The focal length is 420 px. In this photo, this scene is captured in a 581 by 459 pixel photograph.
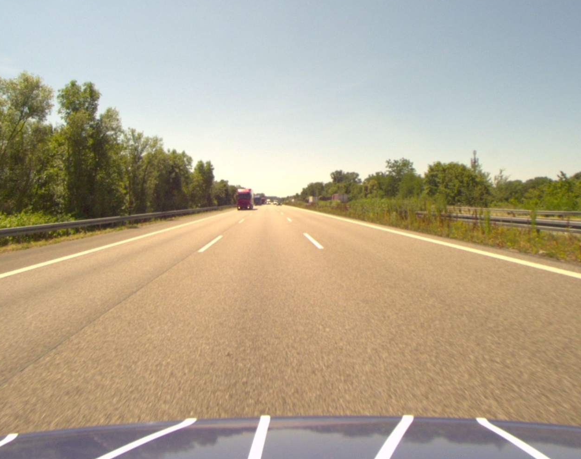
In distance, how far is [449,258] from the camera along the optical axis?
37.1 ft

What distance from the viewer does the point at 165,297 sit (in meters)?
7.38

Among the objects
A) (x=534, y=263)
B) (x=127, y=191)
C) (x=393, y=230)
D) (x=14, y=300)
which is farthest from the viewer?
(x=127, y=191)

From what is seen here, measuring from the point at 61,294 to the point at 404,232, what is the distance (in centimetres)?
1531

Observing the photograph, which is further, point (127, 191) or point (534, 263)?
point (127, 191)

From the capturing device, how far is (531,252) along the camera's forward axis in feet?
37.8

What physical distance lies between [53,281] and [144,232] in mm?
14424

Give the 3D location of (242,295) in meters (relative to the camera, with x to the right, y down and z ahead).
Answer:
(-0.87, 1.14, 7.45)

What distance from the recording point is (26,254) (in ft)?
46.7

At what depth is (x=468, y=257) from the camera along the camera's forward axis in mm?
11498

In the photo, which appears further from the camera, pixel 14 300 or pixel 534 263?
pixel 534 263

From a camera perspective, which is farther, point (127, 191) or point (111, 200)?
point (127, 191)

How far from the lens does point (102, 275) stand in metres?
9.81

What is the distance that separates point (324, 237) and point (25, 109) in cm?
2072

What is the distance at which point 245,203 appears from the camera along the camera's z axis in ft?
251

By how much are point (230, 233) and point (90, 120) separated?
49.6 feet

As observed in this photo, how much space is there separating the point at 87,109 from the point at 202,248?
2017 cm

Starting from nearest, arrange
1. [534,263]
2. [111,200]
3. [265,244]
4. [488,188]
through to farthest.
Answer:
[534,263]
[265,244]
[111,200]
[488,188]

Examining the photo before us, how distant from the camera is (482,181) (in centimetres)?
7468

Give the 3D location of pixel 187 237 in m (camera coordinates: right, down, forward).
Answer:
(-4.91, 0.34, 19.59)

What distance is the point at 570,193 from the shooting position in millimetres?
48276

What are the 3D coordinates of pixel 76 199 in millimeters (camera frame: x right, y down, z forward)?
(-14161, -2000, 26869)

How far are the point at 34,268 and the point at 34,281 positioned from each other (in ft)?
7.18
